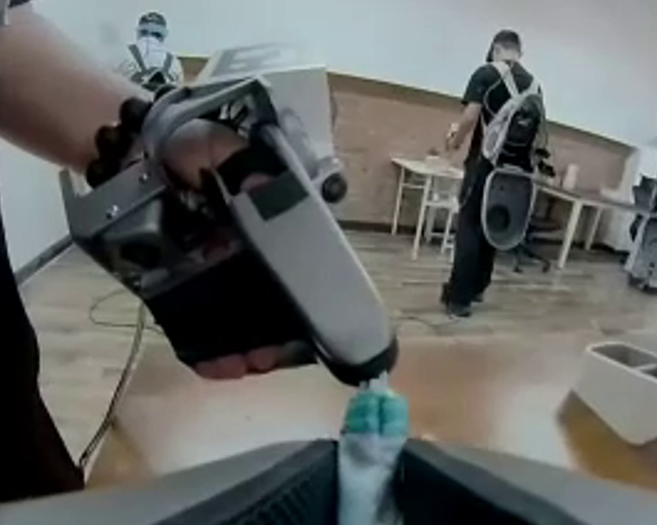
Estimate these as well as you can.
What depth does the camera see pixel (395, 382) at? 0.40 meters
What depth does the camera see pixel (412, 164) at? 3.09 meters
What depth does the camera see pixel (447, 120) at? 3.20 meters
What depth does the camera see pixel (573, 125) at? 3.18 meters
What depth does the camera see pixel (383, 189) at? 3.44 meters
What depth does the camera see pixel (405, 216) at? 3.56 meters
